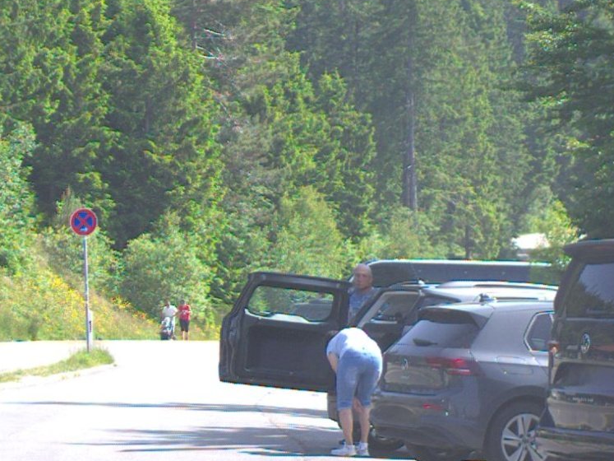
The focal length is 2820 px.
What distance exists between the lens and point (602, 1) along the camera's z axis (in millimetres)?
40379

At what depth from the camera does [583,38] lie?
40.2 m

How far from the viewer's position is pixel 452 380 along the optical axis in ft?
73.8

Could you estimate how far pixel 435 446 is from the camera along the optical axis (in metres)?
23.7

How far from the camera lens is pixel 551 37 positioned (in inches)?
1627

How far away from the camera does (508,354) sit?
2242 centimetres
